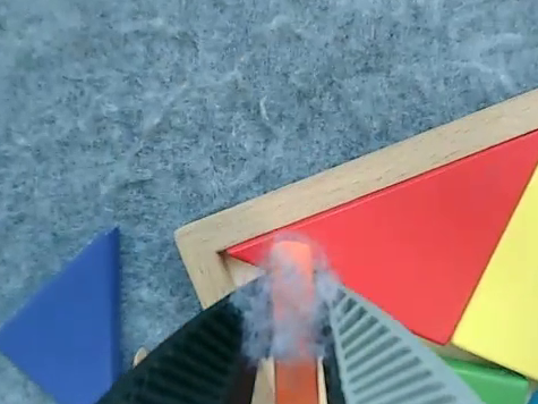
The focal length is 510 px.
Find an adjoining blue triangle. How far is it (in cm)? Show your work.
Position in the image: (61, 338)
Opposite edges: (50, 281), (119, 350)
Span in pixels = √((119 − 50)² + (350 − 281)²) = 98 px
True span ≈ 2.7 cm
Distance = focal length × true span ÷ span in pixels = 510 × 2.7 ÷ 98 = 14.1 cm
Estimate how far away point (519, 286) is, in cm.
14.4
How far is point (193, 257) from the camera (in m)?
0.142
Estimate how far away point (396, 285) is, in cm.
14.2
